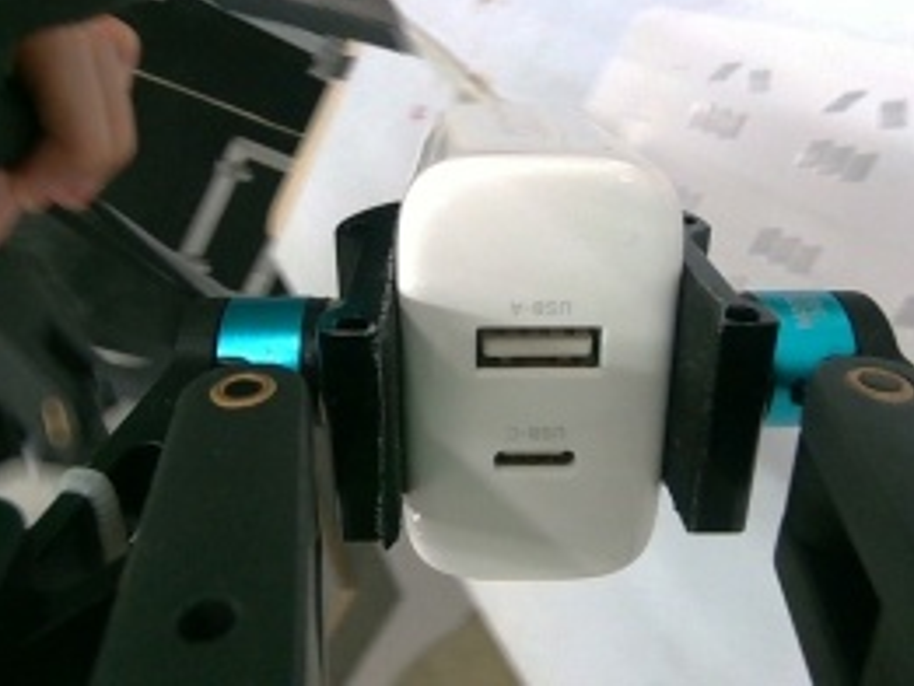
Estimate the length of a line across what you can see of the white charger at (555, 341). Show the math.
True span ≈ 3.1 cm
Edge pixels: (404, 341), (670, 341)
Span in pixels = 670 − 404 = 266 px
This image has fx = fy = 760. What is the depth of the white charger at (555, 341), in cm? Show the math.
Distance from the camera = focal length × true span ÷ span in pixels = 760 × 3.1 ÷ 266 = 8.9 cm
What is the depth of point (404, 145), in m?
0.440
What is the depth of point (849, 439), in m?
0.066
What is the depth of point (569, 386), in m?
0.090
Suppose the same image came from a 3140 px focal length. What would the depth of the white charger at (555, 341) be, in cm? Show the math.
Distance from the camera = focal length × true span ÷ span in pixels = 3140 × 3.1 ÷ 266 = 36.6 cm
